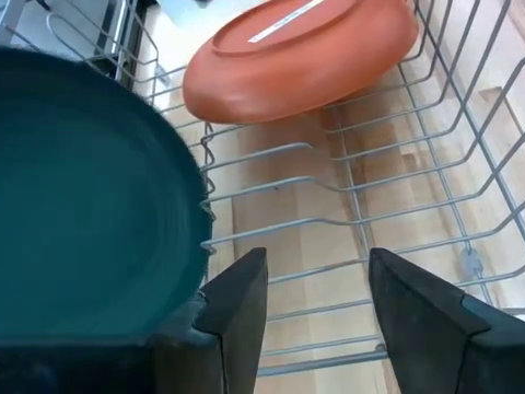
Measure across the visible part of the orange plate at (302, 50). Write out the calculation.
True span ≈ 15.9 cm
Opposite edges: (184, 82), (415, 24)
Span in the image = √((415 - 184)² + (82 - 24)²) = 238 px
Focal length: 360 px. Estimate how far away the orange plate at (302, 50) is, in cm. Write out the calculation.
Depth = focal length · true span / span in the image = 360 · 15.9 / 238 = 24.1 cm
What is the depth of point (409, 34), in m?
0.228
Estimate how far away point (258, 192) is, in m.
0.289
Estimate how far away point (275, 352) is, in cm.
22.8
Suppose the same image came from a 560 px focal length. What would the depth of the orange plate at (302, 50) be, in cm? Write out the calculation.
Depth = focal length · true span / span in the image = 560 · 15.9 / 238 = 37.4 cm
